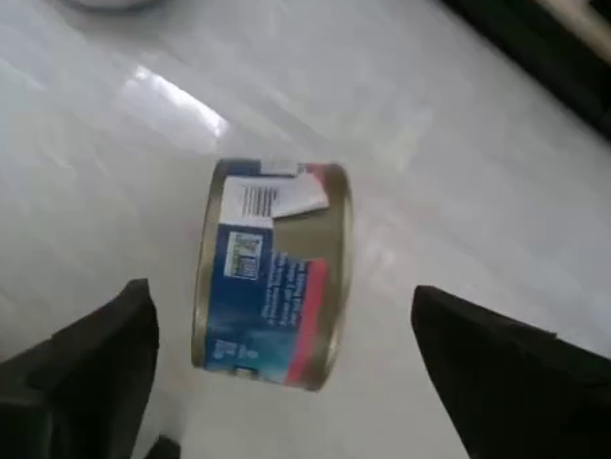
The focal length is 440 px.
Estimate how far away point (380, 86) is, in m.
0.203
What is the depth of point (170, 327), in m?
0.206
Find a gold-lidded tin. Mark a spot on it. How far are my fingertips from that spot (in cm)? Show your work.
Where the fingertips would meet: at (292, 301), depth ≈ 10.9 cm
Gold-lidded tin: at (308, 236), depth ≈ 11.5 cm
Forward = object depth - fingertip depth = 11.5 - 10.9 = 0.6 cm
Right of the fingertips ≈ 0.5 cm
Down from the fingertips ≈ -1.6 cm
Total distance = √(forward² + right² + down²) = √(0.6² + 0.5² + (-1.6)²) = 1.8 cm
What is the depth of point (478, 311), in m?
0.087
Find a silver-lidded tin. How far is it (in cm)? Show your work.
Location: (273, 269)
Edge pixels: (259, 378), (289, 164)
Apparent size = √((289 - 259)² + (378 - 164)²) = 216 px
Real size ≈ 6.1 cm
Distance from the camera = focal length · real size / apparent size = 440 · 6.1 / 216 = 12.4 cm
